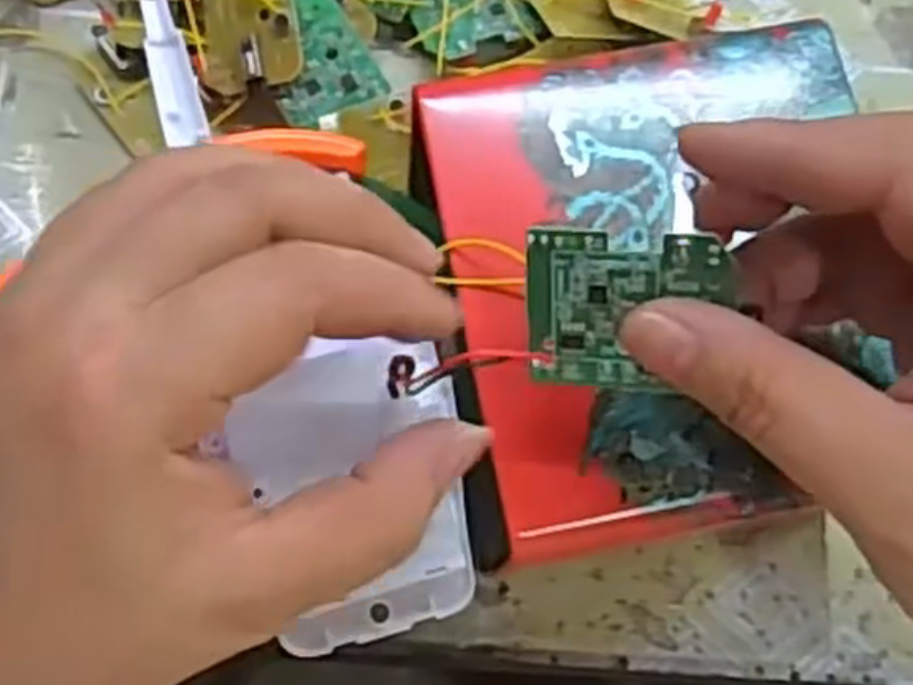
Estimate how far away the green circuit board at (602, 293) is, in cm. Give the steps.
Edges: (524, 303), (737, 303)
Physical size ≈ 4.3 cm
Size in the image = 737 − 524 = 213 px
Focal length ≈ 1150 px
Distance from the camera = focal length × physical size ÷ size in the image = 1150 × 4.3 ÷ 213 = 23.2 cm
